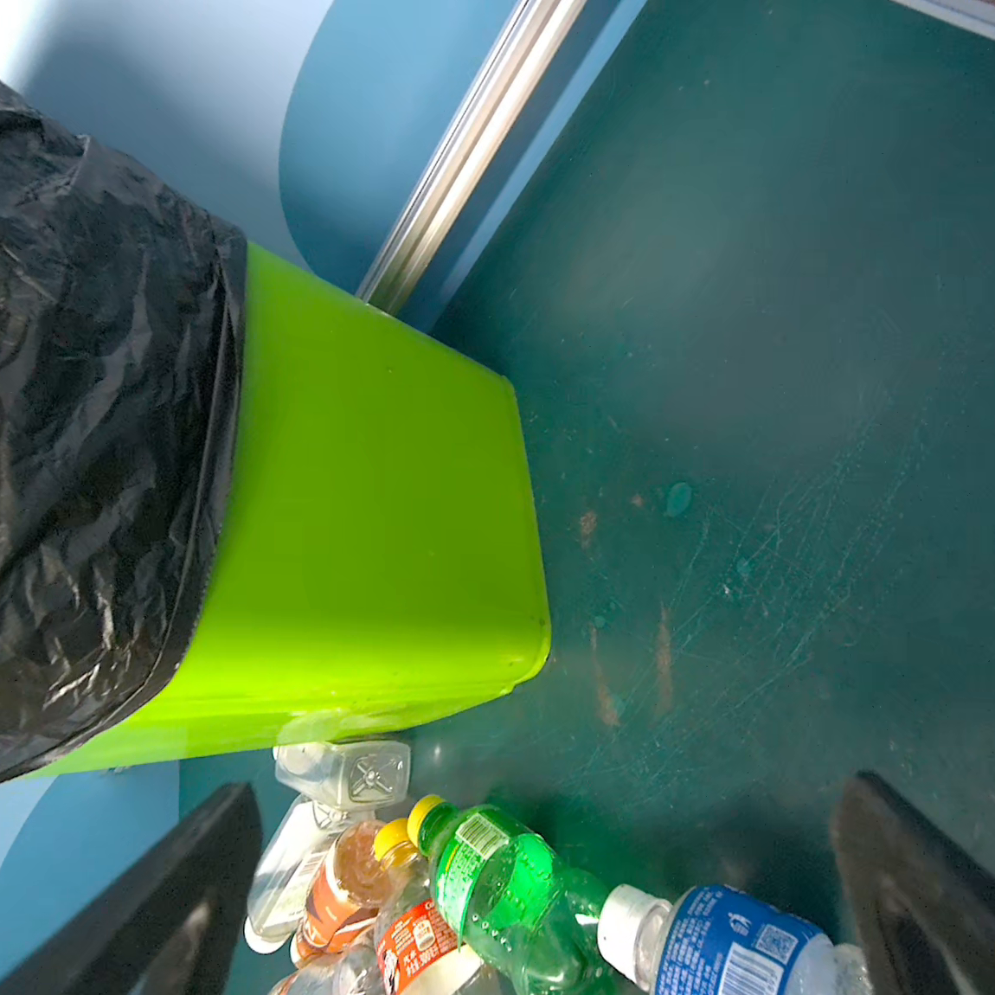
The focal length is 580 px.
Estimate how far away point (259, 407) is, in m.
0.301
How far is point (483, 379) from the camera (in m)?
0.449
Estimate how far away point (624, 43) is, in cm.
46.4
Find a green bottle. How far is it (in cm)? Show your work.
Location: (520, 906)
Edges: (473, 949), (564, 865)
Span in pixels = sqrt((564 - 473)**2 + (949 - 865)**2) = 124 px
Physical span ~ 6.4 cm
Distance = focal length * physical span / span in pixels = 580 * 6.4 / 124 = 29.9 cm
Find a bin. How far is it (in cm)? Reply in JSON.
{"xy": [376, 596], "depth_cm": 31.4}
